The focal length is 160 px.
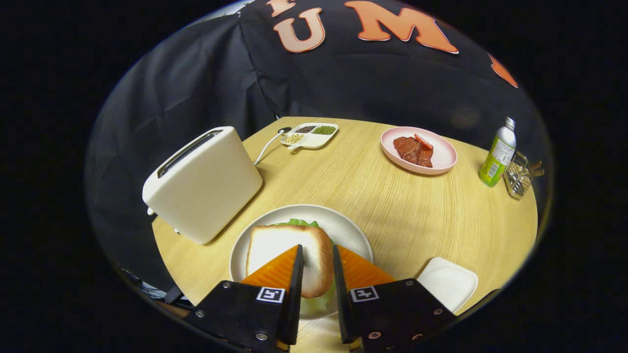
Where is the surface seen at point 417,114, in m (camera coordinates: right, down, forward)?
(0.356, -0.279, 0.446)

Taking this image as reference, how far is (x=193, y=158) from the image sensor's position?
0.182 m

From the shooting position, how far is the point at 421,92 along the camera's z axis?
371mm

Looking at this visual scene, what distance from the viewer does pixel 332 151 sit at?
406 mm

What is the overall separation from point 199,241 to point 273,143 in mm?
401

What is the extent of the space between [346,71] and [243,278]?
2.536ft

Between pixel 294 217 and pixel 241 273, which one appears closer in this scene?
pixel 241 273

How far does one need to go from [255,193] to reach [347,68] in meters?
0.618

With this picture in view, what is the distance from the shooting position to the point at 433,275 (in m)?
0.135

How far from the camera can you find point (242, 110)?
802mm

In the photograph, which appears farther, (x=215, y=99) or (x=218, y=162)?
(x=215, y=99)

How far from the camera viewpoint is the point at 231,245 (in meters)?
0.239

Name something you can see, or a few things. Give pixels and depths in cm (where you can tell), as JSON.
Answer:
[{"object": "wire basket", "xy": [520, 179]}, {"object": "round wooden table", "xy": [407, 215], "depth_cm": 23.0}, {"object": "pink plate", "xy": [444, 157], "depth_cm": 29.9}, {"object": "white plate", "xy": [353, 230], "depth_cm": 20.4}, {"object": "white cord", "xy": [267, 144]}, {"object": "white toaster", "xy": [203, 184], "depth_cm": 20.9}]

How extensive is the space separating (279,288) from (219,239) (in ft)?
0.821

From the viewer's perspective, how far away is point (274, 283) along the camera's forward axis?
0.260ft

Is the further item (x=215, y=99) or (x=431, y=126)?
(x=215, y=99)

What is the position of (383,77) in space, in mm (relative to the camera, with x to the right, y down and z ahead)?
(232, -431, 419)

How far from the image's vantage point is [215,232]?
0.247m
